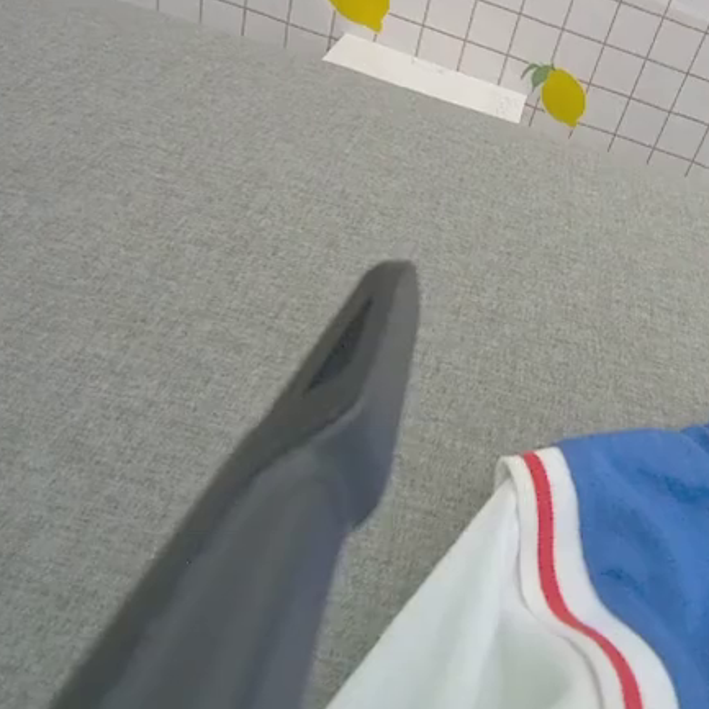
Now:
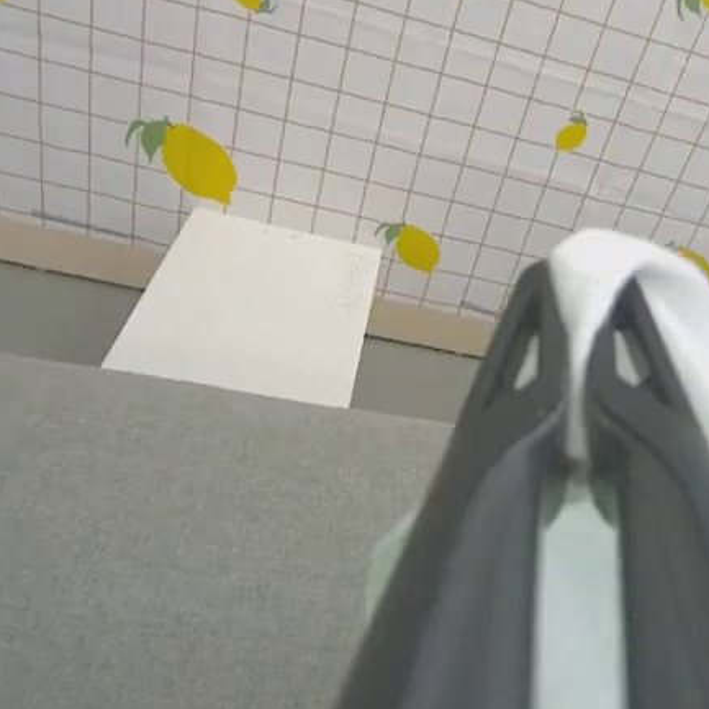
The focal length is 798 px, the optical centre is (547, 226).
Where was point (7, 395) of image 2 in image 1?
[173, 25]
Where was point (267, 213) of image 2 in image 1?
[416, 45]
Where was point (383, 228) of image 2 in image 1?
[531, 70]
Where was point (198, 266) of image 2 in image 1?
hidden
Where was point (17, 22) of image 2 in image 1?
out of view
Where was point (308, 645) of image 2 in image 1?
[483, 249]
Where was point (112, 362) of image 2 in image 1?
hidden
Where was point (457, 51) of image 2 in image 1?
out of view
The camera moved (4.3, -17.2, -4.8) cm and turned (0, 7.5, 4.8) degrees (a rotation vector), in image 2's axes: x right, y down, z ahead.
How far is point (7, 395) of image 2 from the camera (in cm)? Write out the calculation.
Same point in image 1: (173, 25)
Lens distortion: too large to triangulate
Estimated depth: about 41.5 cm
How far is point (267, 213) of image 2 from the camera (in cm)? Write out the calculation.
Same point in image 1: (416, 45)
Lens distortion: small
Without the rotation = (416, 45) rotated by (0, -7.5, -4.8) degrees = (290, 56)
Shift in y = 56 - 213 = -157 px
Pixels from centre = 56 - 226 = -170 px
Depth = (focal length * move down - pixels from centre * move ahead) / shift = (798 * (-17.2) - (-170) * (-4.8)) / (-157) = (-13725.6 - 816) / (-157) = -14541.6 / (-157) = 92.6 cm
